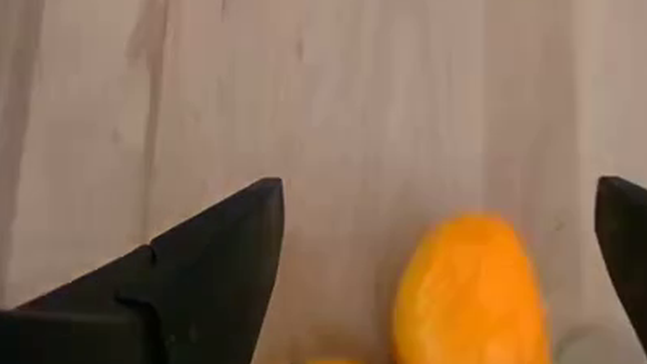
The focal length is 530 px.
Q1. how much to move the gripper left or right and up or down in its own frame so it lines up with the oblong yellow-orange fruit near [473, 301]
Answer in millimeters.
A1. 19 mm right, 69 mm down

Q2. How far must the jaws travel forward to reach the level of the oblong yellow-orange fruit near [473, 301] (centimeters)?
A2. roughly 5.0 cm

